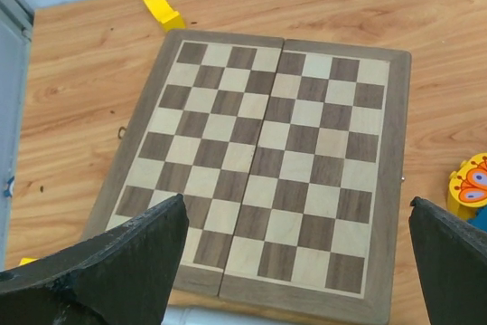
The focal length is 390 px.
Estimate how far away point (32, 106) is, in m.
0.464
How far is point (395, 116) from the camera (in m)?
0.399
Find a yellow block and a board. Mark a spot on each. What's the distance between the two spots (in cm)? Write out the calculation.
Yellow block: at (165, 14), depth ≈ 49.4 cm
Board: at (266, 129), depth ≈ 40.0 cm
Offset across the image ≈ 20.6 cm
Depth offset = 49.4 − 40.0 = 9.4 cm
Distance = √(offset across the image² + depth offset²) = √(20.6² + 9.4²) = 22.6 cm
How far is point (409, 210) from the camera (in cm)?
37.6
